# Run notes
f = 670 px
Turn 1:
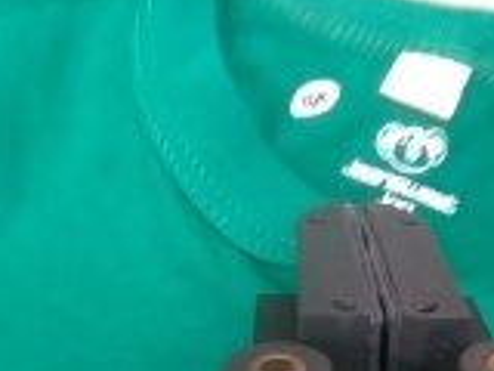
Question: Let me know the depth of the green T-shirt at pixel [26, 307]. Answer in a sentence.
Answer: Its depth is about 145mm.

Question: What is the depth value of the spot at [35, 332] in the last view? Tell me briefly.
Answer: Roughly 141mm from the viewpoint.

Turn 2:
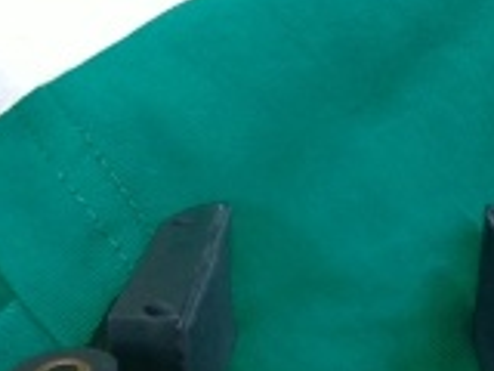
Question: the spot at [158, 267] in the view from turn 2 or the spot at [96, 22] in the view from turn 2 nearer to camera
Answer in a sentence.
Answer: The spot at [158, 267] in the view from turn 2 is closer to the camera.

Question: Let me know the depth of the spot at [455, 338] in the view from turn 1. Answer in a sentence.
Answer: The depth is 77mm.

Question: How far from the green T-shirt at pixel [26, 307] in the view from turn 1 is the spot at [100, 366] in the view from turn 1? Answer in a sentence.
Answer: It comes to 24mm.

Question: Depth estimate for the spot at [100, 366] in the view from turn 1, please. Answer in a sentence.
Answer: It's roughly 133mm from the lens.

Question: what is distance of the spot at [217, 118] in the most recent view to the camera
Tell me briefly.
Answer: Looks like 112mm.

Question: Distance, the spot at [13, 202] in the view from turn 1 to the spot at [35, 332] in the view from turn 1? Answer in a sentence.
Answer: They're about 36mm apart.

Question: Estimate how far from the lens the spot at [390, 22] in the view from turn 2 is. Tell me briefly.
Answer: Maybe 114mm.

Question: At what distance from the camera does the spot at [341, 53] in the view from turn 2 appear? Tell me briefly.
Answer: 114mm, roughly.

